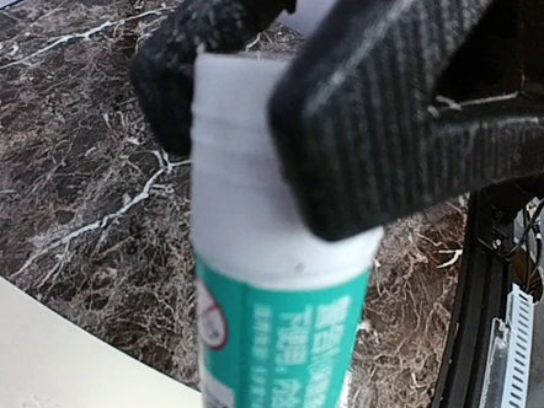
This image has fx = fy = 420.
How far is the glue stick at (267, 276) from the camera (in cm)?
5.3
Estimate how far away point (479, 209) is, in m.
0.514
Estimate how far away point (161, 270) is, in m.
0.341
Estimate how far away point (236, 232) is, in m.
0.045
